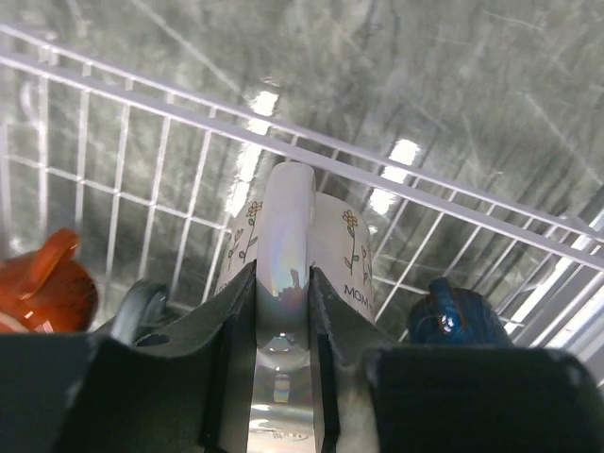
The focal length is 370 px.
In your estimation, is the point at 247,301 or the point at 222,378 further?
the point at 247,301

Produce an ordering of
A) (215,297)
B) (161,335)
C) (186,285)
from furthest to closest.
(186,285), (215,297), (161,335)

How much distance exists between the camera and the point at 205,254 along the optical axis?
0.328 metres

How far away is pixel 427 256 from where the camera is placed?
0.308 metres

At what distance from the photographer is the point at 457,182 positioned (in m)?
0.274

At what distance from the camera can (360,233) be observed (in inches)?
7.66

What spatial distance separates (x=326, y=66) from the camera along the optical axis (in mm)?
246

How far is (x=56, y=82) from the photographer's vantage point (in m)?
0.267

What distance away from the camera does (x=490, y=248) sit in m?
0.299

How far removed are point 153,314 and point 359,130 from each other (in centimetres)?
19.4

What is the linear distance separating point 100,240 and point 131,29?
0.592ft

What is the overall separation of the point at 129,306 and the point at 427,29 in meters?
0.257

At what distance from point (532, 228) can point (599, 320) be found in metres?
0.114

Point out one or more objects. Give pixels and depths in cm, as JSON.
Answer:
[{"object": "white mug", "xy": [340, 256], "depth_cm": 17.3}]

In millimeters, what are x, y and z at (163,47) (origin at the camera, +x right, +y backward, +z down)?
(-93, -249, -123)

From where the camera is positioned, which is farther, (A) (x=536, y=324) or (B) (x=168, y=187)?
(A) (x=536, y=324)

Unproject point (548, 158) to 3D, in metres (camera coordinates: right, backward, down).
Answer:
(0.177, -0.261, -0.050)

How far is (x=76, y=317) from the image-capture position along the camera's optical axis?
0.877ft
